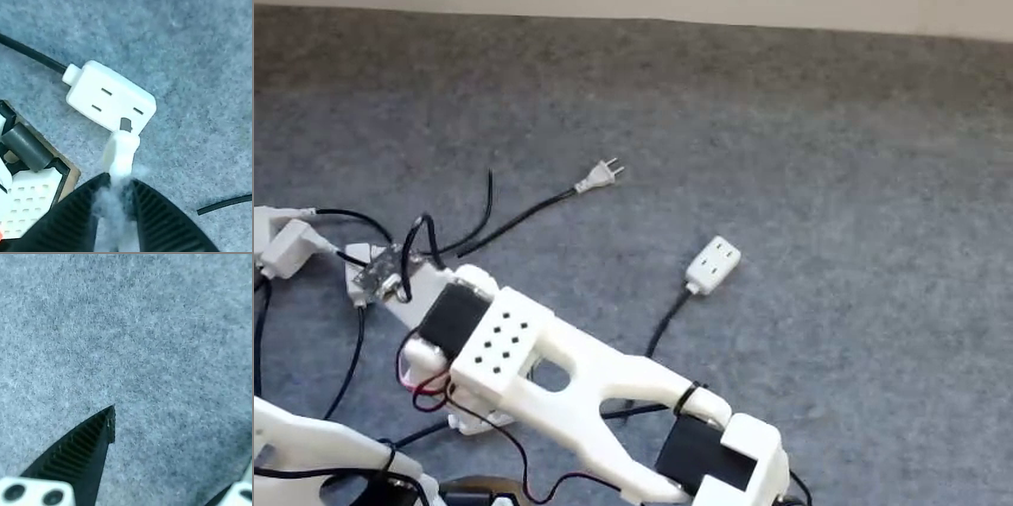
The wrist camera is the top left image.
Prompt: I need to know: is pixel 146,239 over 0.2 metres from the camera? Return a boolean.
Response: false

Prompt: what depth is the white two-prong plug at 121,150 at
Response: about 0.125 metres

Prompt: Depth estimate for the white outlet block at 110,100, please.
Response: about 0.161 metres

Prompt: Which is closer to the camera if you compare pixel 169,159 and pixel 237,62?
Response: pixel 237,62

Prompt: Does the gap between the lens and pixel 163,68 exceed 0.4 metres? Return a boolean.
Response: false

Prompt: how far apart the white outlet block at 110,100 and the white two-prong plug at 121,150
Response: about 0.045 metres

Prompt: Estimate the distance from the camera to pixel 224,241.
Response: about 0.222 metres

Prompt: Quick one: depth of pixel 138,99?
Response: about 0.160 metres

